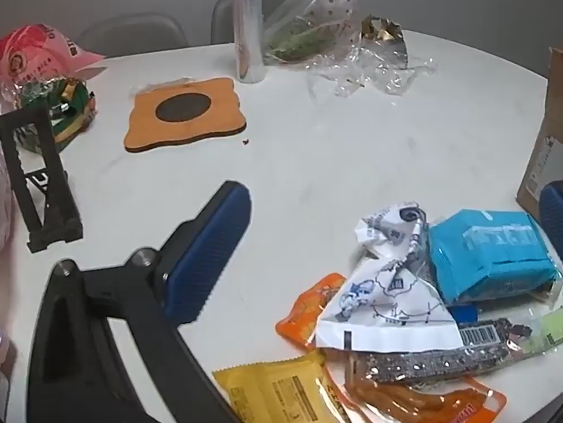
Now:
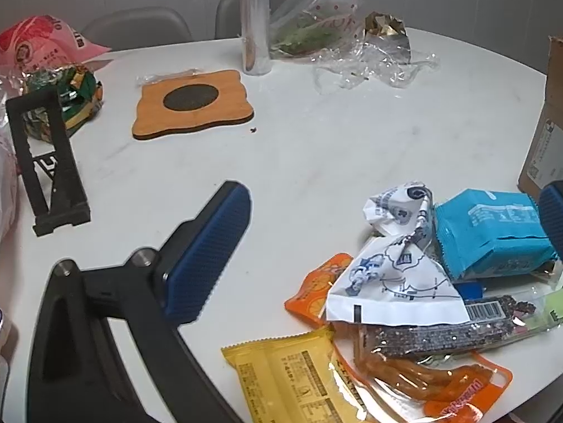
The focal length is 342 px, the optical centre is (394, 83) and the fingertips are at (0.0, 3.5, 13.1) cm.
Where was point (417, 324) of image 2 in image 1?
[409, 350]
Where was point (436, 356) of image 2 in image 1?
[428, 381]
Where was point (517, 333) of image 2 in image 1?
[511, 357]
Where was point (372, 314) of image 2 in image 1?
[362, 340]
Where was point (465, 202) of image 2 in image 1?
[460, 223]
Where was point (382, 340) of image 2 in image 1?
[373, 367]
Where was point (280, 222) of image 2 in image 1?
[273, 240]
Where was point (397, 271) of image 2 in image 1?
[389, 297]
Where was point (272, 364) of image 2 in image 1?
[262, 388]
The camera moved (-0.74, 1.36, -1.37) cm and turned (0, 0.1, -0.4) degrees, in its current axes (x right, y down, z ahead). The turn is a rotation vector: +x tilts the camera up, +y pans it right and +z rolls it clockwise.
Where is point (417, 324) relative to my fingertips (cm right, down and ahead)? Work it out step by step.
Same point in image 1: (409, 350)
Lens distortion: too large to triangulate
Depth by eye ≈ 18.7 cm
Right of the camera ≈ 1.5 cm
Down from the camera ≈ 16.1 cm
Offset = (right, down, depth) - fingertips = (1.5, 16.1, 18.7) - (0.0, 3.5, 13.1) = (1.5, 12.6, 5.6) cm
Is that point where the fingertips would close? no
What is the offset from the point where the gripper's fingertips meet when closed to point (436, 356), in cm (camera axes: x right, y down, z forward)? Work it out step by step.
Same point in image 1: (428, 381)
Lens distortion: too large to triangulate
Depth by eye ≈ 17.4 cm
Right of the camera ≈ 2.8 cm
Down from the camera ≈ 18.2 cm
Offset = (right, down, depth) - fingertips = (2.8, 18.2, 17.4) - (0.0, 3.5, 13.1) = (2.8, 14.7, 4.3) cm
Is that point where the fingertips would close? no
